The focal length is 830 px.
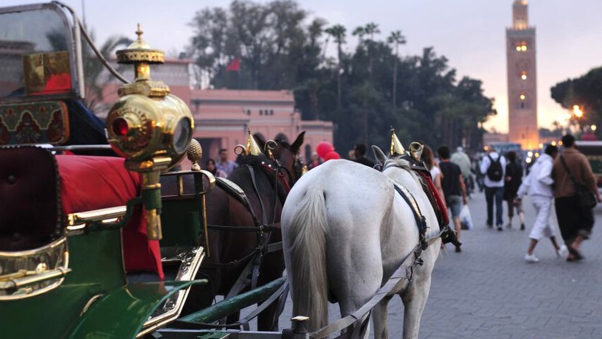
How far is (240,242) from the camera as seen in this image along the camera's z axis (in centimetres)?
549

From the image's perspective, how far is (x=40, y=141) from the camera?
3416mm

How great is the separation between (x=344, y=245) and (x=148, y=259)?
4.25 ft

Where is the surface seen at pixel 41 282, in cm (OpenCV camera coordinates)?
(-82, 36, 263)

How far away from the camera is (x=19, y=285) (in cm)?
250

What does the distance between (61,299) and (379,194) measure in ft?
7.46

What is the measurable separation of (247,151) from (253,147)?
81 millimetres

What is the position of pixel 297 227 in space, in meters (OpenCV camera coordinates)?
(-0.02, 0.31, 4.41)

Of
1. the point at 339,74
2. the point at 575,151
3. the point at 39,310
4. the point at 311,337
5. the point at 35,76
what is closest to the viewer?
the point at 39,310

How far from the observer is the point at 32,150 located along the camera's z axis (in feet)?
9.12

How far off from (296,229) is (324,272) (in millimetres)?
271

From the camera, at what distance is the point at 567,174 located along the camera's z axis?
11.8 meters

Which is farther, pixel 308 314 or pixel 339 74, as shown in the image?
pixel 339 74

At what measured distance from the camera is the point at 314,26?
6955 cm

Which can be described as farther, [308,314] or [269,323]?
[269,323]

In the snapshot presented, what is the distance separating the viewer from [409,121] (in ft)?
235

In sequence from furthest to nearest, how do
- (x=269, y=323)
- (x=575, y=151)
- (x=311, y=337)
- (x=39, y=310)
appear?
(x=575, y=151)
(x=269, y=323)
(x=311, y=337)
(x=39, y=310)

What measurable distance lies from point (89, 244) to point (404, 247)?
2.42 metres

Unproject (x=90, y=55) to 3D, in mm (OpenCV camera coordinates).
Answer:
(-1544, -836, 6132)

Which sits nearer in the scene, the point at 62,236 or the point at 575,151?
the point at 62,236

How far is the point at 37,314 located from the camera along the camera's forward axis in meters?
2.65

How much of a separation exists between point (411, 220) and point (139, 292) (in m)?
2.35

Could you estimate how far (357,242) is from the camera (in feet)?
14.7
